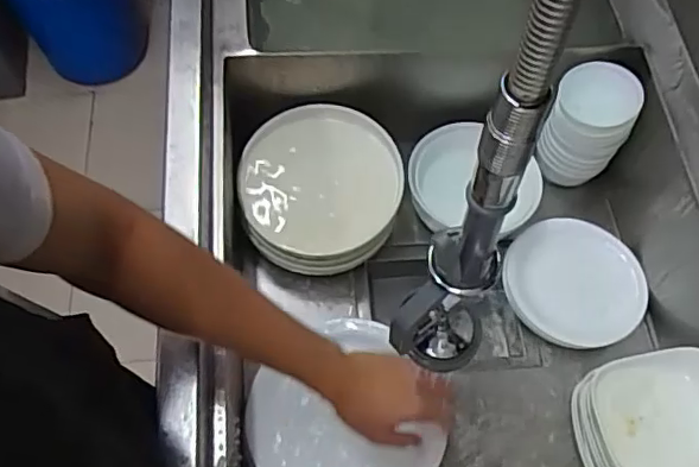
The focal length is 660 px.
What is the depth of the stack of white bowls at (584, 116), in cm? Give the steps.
Edge pixels: (614, 62), (561, 185)
True span: about 19.2 cm
Apparent span = sqrt((614 - 561)^2 + (185 - 62)^2) = 134 px
Distance = focal length * true span / apparent span = 660 * 19.2 / 134 = 94.6 cm
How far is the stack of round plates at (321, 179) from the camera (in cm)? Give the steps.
Edge pixels: (320, 103), (320, 275)
True span: about 23.9 cm
Apparent span = 275 - 103 = 172 px
Distance = focal length * true span / apparent span = 660 * 23.9 / 172 = 91.7 cm
